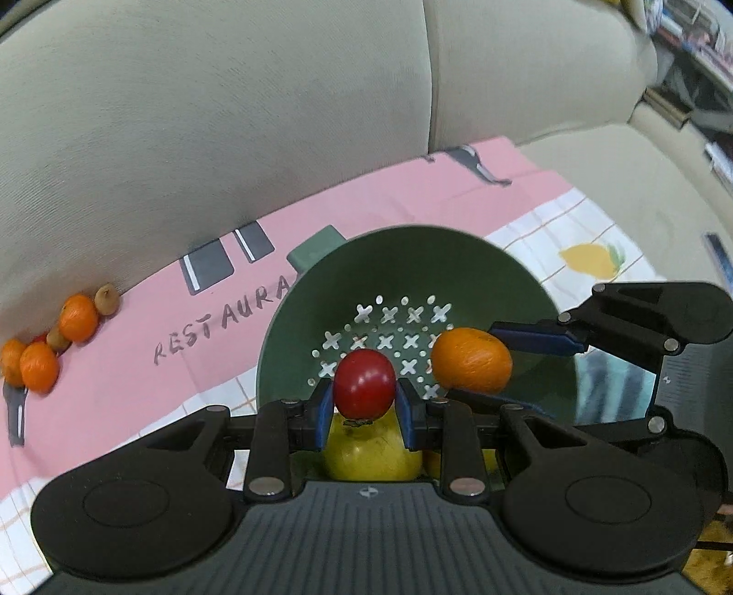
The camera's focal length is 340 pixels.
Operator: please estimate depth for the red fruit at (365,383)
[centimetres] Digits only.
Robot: 14.1
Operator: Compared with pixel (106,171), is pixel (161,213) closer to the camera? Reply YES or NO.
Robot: NO.
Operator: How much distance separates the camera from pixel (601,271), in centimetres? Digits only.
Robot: 28.5
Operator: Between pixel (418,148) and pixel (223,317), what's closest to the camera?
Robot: pixel (223,317)
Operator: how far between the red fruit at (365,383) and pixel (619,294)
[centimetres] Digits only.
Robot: 13.4
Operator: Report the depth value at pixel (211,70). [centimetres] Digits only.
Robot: 20.0
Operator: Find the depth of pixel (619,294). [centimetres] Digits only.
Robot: 14.0
